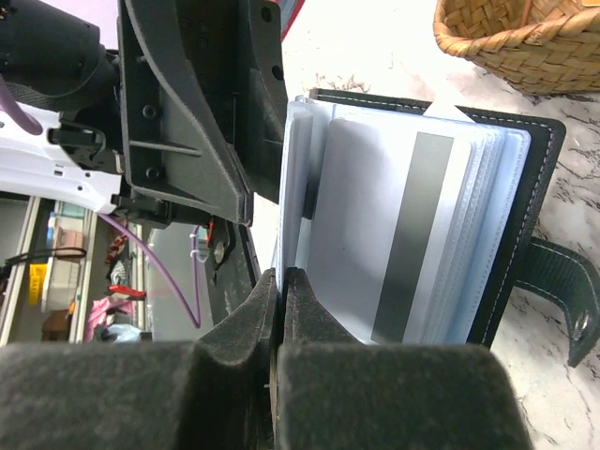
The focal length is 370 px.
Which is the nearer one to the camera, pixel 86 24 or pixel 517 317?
pixel 517 317

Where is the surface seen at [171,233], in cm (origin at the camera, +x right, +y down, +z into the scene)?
(-29.3, 1.4, 81.6)

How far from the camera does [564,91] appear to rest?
15.9 cm

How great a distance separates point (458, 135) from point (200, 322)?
20.93 inches

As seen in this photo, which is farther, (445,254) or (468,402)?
(445,254)

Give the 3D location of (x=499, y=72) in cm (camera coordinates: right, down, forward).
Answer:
(8.4, -6.7, 15.7)

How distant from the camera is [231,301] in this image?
0.477m

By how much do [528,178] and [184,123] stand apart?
0.440ft

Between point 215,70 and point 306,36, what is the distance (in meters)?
0.256

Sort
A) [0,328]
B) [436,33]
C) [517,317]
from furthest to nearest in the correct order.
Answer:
[0,328] > [517,317] > [436,33]

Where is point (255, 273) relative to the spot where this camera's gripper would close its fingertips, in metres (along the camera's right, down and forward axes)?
(-0.052, 0.036, 0.296)

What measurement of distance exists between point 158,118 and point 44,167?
1.078 ft

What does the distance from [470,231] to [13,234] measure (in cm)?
280.2

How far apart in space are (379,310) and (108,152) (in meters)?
0.269

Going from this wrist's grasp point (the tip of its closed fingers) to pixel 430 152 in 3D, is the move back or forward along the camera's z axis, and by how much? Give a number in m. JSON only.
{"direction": "back", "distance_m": 0.025}

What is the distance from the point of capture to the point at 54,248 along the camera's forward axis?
2189 millimetres

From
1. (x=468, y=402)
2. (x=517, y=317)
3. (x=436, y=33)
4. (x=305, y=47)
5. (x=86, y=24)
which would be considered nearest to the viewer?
(x=468, y=402)

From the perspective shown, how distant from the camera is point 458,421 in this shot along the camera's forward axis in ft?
0.096

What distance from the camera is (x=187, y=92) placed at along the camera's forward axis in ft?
0.480

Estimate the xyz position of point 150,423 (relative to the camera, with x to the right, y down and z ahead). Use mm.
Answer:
(-12, 16, 30)

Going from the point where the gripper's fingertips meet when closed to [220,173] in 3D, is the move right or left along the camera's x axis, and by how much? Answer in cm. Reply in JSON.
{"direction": "left", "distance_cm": 2.7}

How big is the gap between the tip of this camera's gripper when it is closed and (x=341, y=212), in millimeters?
33

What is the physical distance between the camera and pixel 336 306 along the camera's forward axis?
151 mm

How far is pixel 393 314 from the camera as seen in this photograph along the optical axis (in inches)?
5.51

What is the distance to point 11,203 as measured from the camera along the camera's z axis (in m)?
2.354

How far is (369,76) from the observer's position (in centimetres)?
29.0

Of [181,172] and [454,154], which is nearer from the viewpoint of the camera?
[454,154]
